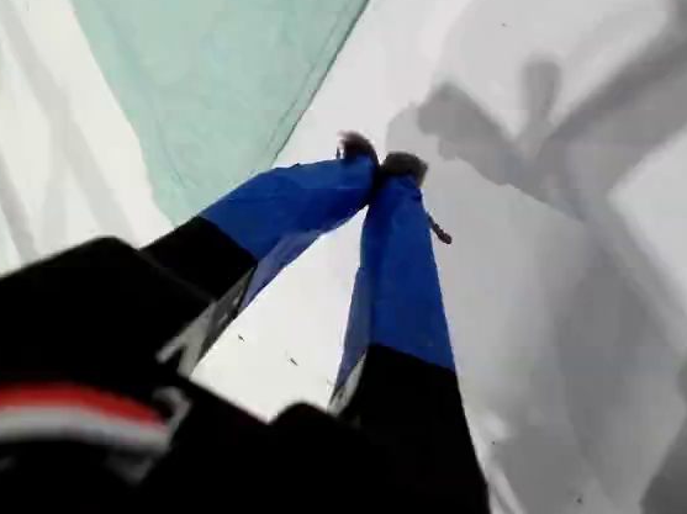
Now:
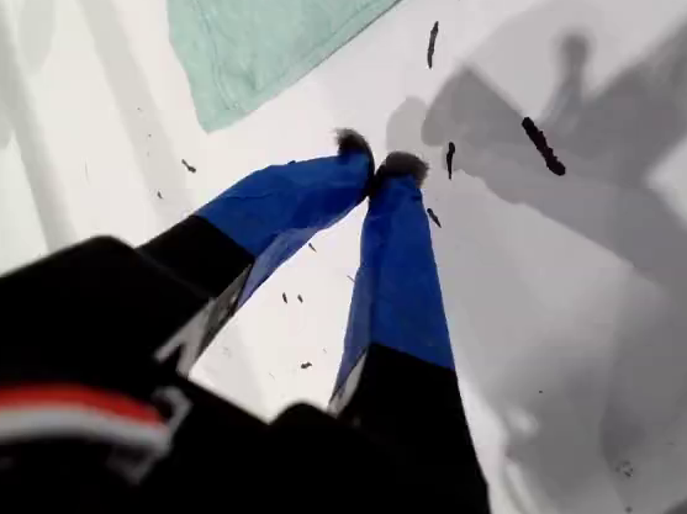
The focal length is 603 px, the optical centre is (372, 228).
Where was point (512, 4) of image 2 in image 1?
[382, 106]
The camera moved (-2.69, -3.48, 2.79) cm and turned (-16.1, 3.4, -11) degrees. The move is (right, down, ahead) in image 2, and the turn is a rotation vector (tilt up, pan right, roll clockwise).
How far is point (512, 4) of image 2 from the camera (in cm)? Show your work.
In image 1: (382, 106)
Lens distortion: small
Corrected for the turn = (382, 106) rotated by (16.1, -3.4, 11) degrees = (388, -84)
Parallax in x = 388 - 512 = -124 px
Pixels from centre = 388 - 372 = 16 px
Depth = (focal length * move right - pixels from centre * move ahead) / parallax = (603 * (-2.69) - 16 * 2.79) / (-124) = (-1622.07 - 44.64) / (-124) = -1666.71 / (-124) = 13.4 cm
